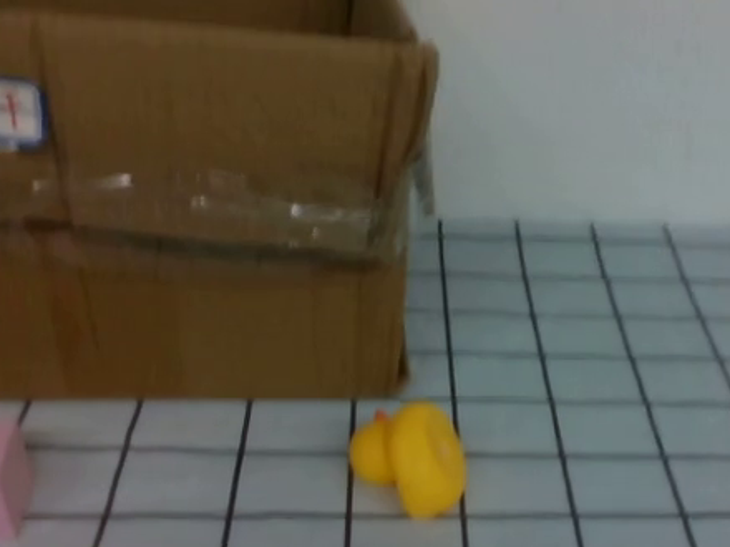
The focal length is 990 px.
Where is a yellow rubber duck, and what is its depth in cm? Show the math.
Location: (412, 450)
Edge pixels: (375, 420), (456, 501)
Apparent size = sqrt((456 - 375)**2 + (501 - 420)**2) = 115 px
True size ~ 4.7 cm
Depth = focal length * true size / apparent size = 990 * 4.7 / 115 = 40.5 cm
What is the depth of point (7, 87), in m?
0.347
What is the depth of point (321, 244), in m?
0.405
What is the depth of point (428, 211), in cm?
58.2
